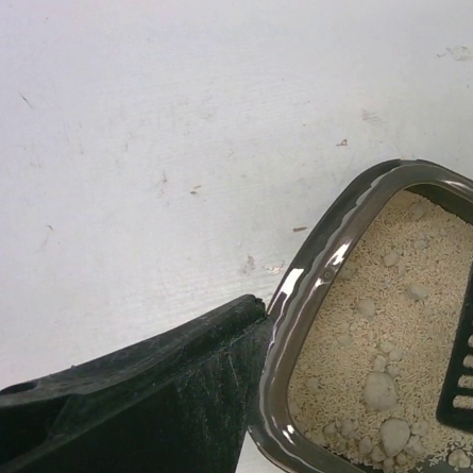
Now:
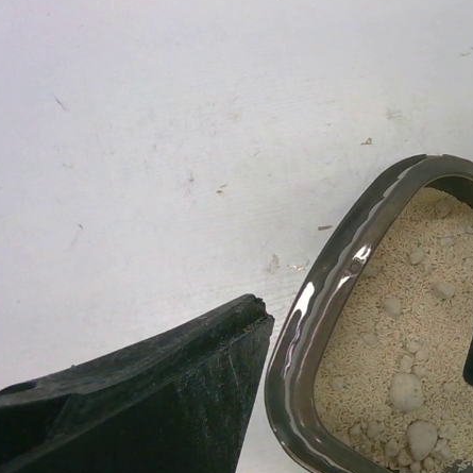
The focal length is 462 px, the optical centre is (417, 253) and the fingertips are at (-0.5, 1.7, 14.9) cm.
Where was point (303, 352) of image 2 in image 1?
[278, 354]
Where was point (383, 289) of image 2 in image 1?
[357, 291]
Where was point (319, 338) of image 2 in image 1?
[294, 340]
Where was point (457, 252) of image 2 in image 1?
[430, 254]
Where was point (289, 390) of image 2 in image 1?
[264, 392]
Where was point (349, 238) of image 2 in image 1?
[323, 244]
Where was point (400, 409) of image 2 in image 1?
[373, 408]
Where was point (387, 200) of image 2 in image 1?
[361, 206]
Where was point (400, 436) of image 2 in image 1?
[373, 433]
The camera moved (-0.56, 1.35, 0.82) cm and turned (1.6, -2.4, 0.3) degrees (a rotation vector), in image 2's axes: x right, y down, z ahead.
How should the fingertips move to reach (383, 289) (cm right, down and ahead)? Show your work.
Same point in image 1: (357, 291)
Lens distortion: small
Corrected for the turn = (357, 291) rotated by (-1.6, 2.4, -0.3) degrees = (377, 304)
Shift in y = 304 − 289 = 15 px
Pixels from centre = 304 − 253 = 51 px
Depth = (focal length × move down − pixels from centre × move ahead) ÷ shift = (462 × 1.35 − 51 × 0.82) ÷ 15 = (623.7 − 41.82) ÷ 15 = 581.88 ÷ 15 = 38.8 cm
Right of the camera = (x − centre x) × depth ÷ focal length = (383 − 417) × 38.8 ÷ 462 = -2.9 cm
Down from the camera = (y − centre y) × depth ÷ focal length = (289 − 253) × 38.8 ÷ 462 = 3.0 cm
From the fingertips = (right, down, depth) − fingertips = (-2.9, 3.0, 38.8) − (-0.5, 1.7, 14.9) = (-2.4, 1.3, 23.9) cm
Is that point where the fingertips would close? no
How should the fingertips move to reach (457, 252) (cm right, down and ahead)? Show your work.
Same point in image 1: (430, 254)
Lens distortion: small
Corrected for the turn = (430, 254) rotated by (-1.6, 2.4, -0.3) degrees = (449, 267)
Shift in y = 267 − 252 = 15 px
Pixels from centre = 267 − 253 = 14 px
Depth = (focal length × move down − pixels from centre × move ahead) ÷ shift = (462 × 1.35 − 14 × 0.82) ÷ 15 = (623.7 − 11.48) ÷ 15 = 612.22 ÷ 15 = 40.8 cm
Right of the camera = (x − centre x) × depth ÷ focal length = (457 − 417) × 40.8 ÷ 462 = 3.5 cm
Down from the camera = (y − centre y) × depth ÷ focal length = (252 − 253) × 40.8 ÷ 462 = -0.1 cm
From the fingertips = (right, down, depth) − fingertips = (3.5, -0.1, 40.8) − (-0.5, 1.7, 14.9) = (4.0, -1.8, 25.9) cm
Is that point where the fingertips would close? no
